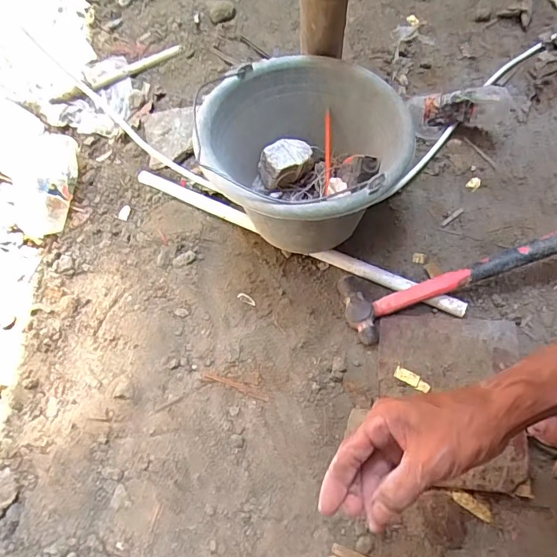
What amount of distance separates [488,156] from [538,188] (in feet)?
0.291

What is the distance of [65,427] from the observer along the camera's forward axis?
605 millimetres

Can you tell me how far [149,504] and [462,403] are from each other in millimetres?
388

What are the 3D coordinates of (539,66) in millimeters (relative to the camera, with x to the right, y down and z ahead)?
(443, -359, 760)

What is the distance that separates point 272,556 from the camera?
51.4 centimetres

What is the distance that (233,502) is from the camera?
542mm

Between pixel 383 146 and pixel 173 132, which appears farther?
pixel 173 132

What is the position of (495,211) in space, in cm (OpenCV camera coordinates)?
(31.9, -9.8, 66.4)

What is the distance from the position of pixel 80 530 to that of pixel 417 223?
57.1 cm

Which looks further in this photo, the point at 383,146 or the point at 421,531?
the point at 383,146

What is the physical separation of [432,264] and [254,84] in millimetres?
339

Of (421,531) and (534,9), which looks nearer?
(421,531)

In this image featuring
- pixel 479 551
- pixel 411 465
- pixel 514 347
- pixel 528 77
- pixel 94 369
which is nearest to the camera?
pixel 411 465

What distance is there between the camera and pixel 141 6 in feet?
3.025

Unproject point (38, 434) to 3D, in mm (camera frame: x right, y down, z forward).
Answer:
(-295, 192, 606)

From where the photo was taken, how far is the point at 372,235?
66.2 cm

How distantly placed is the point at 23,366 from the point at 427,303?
546mm

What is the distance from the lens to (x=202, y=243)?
0.698 m

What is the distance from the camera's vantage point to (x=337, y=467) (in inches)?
14.47

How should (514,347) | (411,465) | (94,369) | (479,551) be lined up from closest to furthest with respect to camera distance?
(411,465) → (479,551) → (514,347) → (94,369)

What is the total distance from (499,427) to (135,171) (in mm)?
647

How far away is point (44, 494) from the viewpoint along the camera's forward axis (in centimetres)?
56.5

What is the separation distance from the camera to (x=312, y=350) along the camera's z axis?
615 millimetres
